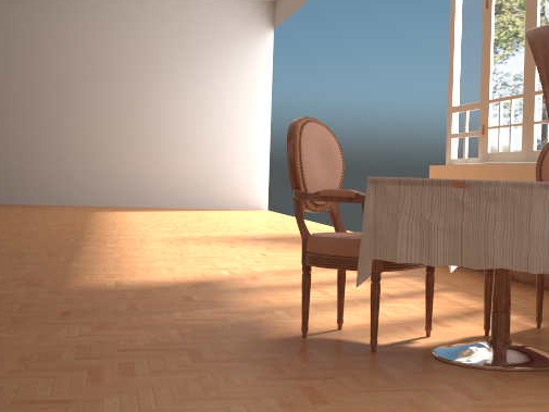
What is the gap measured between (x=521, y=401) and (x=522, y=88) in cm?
424

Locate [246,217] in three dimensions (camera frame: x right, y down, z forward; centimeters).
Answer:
(-43, 18, 1500)

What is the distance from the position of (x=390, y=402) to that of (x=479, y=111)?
5.03 m

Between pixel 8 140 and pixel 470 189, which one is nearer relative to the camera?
pixel 470 189

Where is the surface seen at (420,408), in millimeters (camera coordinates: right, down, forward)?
(429, 594, 2839)

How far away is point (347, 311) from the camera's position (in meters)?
4.85

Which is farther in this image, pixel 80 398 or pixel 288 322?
pixel 288 322

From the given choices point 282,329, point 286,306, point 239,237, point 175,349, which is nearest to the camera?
point 175,349

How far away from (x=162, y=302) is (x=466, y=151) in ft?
12.1

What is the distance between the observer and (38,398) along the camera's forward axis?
290cm

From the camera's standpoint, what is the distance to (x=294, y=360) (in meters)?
3.54

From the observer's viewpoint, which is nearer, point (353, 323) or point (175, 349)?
point (175, 349)

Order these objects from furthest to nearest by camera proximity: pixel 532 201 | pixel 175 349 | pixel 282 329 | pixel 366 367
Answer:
pixel 282 329 > pixel 175 349 > pixel 366 367 > pixel 532 201

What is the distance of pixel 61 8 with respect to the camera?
17.7 meters

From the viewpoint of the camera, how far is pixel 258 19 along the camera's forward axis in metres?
18.3

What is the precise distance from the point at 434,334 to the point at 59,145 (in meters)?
14.5

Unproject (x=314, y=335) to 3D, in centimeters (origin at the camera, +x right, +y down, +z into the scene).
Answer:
(17, 55, 411)

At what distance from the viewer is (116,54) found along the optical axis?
58.8 feet

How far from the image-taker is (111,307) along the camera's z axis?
4.83 m

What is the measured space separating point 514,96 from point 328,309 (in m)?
2.81

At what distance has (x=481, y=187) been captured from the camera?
3.28 metres

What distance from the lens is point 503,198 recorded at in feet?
10.6

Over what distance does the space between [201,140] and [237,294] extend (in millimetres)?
12945
